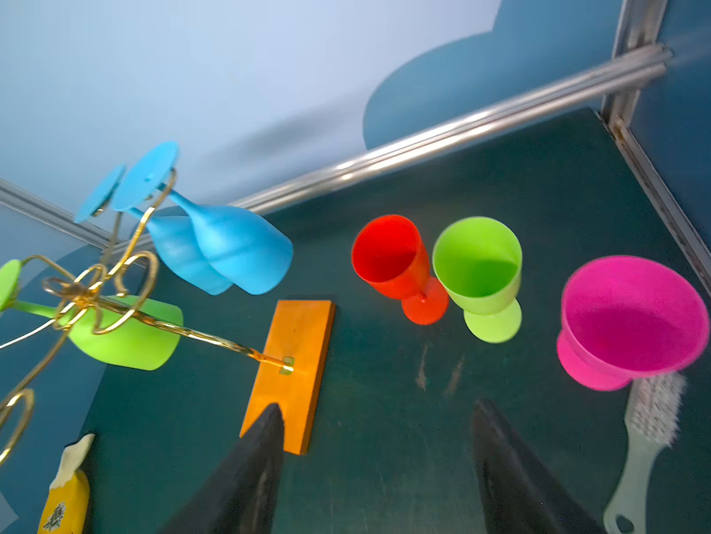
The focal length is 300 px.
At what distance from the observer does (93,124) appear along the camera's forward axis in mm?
568

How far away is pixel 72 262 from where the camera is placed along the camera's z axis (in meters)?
0.830

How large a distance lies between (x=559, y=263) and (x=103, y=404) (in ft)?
3.177

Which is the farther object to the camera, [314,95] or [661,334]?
[314,95]

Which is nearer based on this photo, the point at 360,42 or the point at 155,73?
the point at 360,42

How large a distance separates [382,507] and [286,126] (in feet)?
1.866

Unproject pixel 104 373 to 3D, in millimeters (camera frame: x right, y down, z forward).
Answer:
(-617, 242, 785)

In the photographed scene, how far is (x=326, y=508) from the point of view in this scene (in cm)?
41.9

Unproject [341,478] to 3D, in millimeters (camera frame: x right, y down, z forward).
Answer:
(-18, 267, 425)

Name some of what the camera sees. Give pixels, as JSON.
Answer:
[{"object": "pink glass", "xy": [634, 324]}, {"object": "upright green glass", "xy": [477, 269]}, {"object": "red glass", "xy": [388, 256]}]

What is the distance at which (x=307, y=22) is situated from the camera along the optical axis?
400 millimetres

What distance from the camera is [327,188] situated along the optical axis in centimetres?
61.5

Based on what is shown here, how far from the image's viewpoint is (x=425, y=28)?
39.8 cm

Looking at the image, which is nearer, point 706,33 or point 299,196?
point 706,33

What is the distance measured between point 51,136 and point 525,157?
890 mm

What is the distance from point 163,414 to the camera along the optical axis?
2.069 feet

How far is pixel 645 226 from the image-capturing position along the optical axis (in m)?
0.369

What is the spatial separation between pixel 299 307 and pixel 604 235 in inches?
19.16
